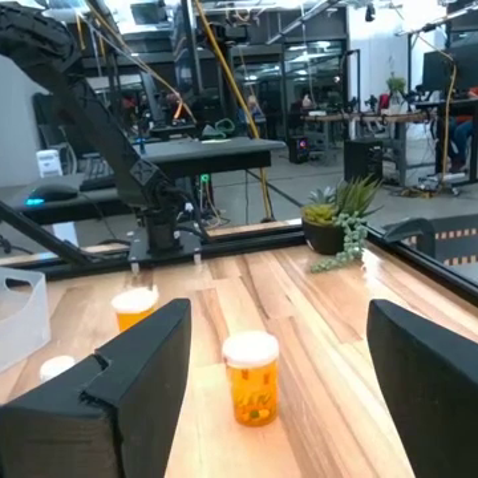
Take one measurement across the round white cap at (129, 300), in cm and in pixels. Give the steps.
Actual size ≈ 4.8 cm
Edge pixels: (111, 302), (156, 299)
Apparent size = sqrt((156 - 111)^2 + (302 - 299)^2) = 45 px
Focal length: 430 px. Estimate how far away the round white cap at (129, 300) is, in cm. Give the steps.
Distance from the camera = focal length * actual size / apparent size = 430 * 4.8 / 45 = 45.9 cm
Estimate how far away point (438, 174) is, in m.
4.213
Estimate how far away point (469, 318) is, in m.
0.491
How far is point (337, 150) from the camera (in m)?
5.060
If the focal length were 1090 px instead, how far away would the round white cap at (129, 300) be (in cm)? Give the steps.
Distance from the camera = focal length * actual size / apparent size = 1090 * 4.8 / 45 = 116.3 cm
